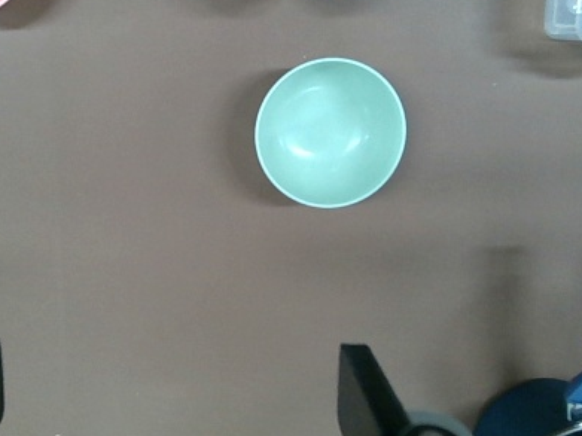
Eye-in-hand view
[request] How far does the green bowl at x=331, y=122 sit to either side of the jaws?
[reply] Right: 129 millimeters.
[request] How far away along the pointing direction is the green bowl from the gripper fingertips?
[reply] 404 millimeters.
